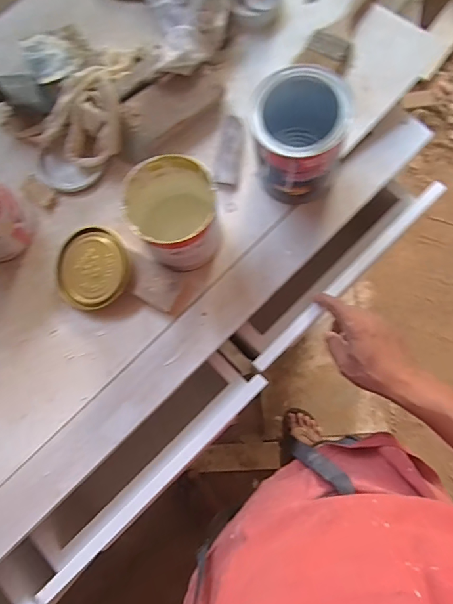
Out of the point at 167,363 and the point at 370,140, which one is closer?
the point at 167,363

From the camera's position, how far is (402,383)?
44.8 cm

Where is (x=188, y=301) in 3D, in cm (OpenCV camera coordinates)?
(-4.9, 0.0, 52.6)

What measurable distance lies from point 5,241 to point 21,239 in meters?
0.02

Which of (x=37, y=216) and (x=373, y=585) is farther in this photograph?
(x=37, y=216)

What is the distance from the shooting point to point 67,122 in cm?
55.3

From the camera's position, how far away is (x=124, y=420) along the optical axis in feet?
1.61

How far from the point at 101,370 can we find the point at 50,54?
46.1 centimetres

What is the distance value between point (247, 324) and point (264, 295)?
0.06 m

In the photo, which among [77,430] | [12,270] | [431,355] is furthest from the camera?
[431,355]

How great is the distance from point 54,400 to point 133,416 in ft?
0.35

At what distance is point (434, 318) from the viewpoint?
136.0 cm

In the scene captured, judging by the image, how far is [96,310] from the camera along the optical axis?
0.52 meters

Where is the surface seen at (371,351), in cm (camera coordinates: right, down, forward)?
(16.9, 5.8, 47.4)

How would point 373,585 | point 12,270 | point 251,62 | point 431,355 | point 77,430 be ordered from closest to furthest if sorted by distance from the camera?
point 373,585, point 77,430, point 12,270, point 251,62, point 431,355

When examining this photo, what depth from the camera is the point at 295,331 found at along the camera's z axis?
548 millimetres

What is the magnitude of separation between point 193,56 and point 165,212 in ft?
0.74

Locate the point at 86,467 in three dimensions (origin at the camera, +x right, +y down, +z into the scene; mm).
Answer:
(-167, 198, 485)

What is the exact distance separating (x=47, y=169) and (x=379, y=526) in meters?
0.59

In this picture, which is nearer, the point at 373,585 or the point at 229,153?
the point at 373,585

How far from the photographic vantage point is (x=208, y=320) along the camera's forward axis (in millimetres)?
523

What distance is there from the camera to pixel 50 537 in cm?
52.5

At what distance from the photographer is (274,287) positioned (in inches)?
20.91
